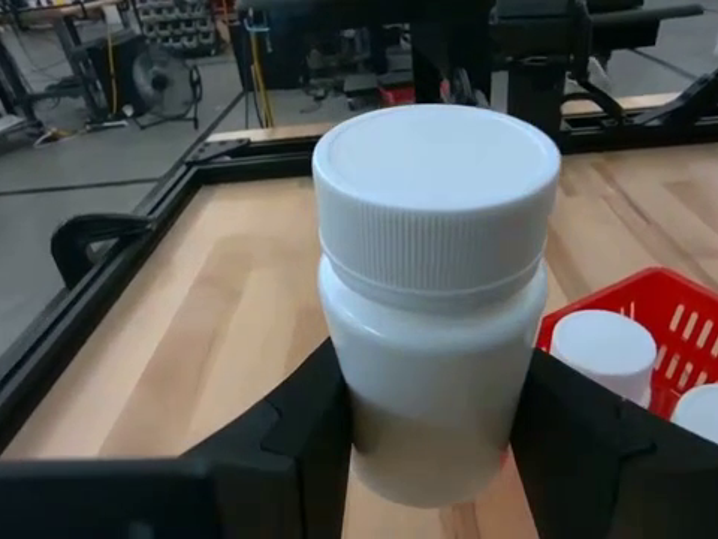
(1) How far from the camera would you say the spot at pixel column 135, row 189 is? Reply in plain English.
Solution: 106.9 inches.
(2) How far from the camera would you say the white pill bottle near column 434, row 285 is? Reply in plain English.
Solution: 2.4 inches.
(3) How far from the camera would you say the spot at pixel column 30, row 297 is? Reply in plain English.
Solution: 76.7 inches.
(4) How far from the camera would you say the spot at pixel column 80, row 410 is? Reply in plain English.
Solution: 10.9 inches.
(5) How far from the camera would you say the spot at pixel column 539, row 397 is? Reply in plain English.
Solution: 3.1 inches.
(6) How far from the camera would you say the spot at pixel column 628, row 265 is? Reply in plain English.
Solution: 12.8 inches.
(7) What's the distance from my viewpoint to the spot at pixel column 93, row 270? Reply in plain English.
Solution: Somewhere near 14.6 inches.
